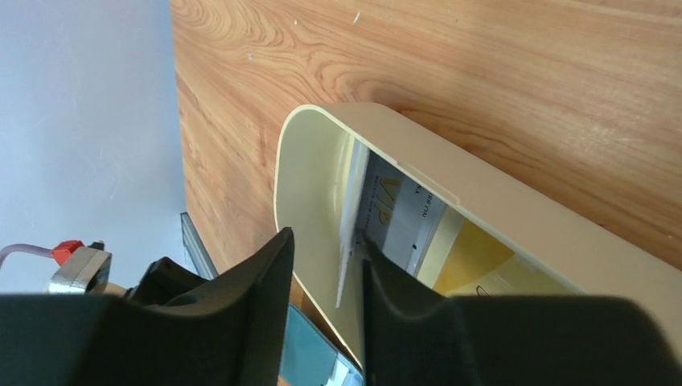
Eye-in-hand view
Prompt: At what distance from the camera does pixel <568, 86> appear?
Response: 10.7 cm

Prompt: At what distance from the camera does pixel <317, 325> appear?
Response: 28.4 cm

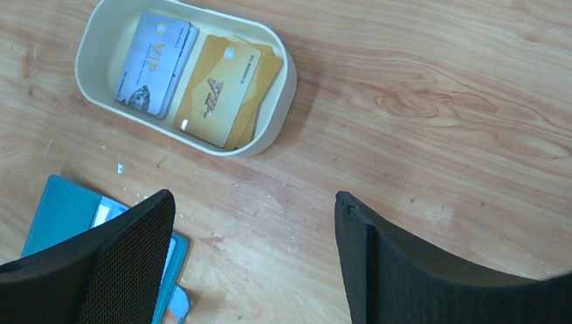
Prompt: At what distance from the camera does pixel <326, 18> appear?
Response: 30.2 cm

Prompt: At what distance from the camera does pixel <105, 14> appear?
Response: 31.8 cm

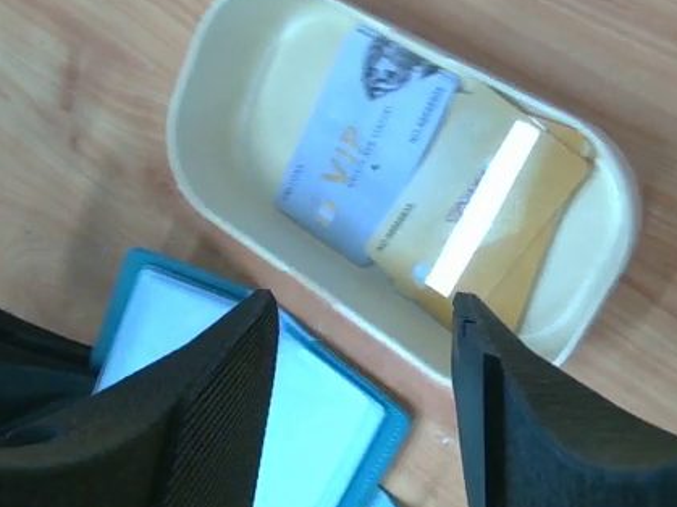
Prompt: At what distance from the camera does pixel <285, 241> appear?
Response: 30.8 cm

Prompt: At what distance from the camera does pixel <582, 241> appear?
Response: 25.5 cm

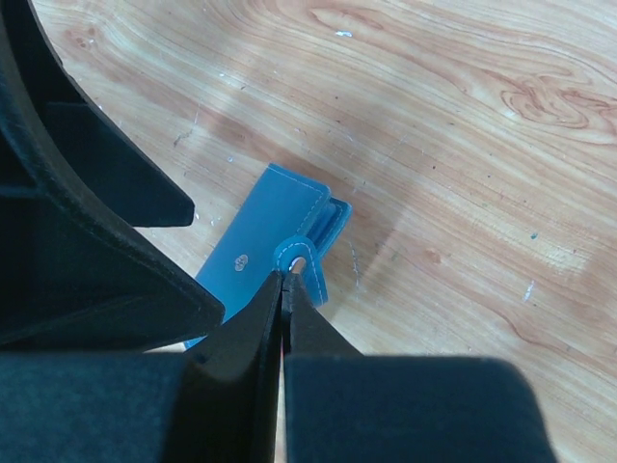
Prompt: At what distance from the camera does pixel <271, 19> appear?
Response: 26.3 cm

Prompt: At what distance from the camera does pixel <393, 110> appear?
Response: 24.1 cm

